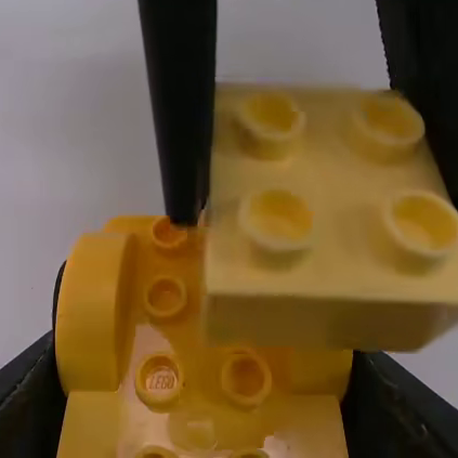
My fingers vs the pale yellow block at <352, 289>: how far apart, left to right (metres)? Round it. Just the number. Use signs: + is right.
0.02
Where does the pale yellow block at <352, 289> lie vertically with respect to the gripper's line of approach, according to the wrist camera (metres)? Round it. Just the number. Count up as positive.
0.04
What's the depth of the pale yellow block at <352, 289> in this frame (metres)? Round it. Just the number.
0.05
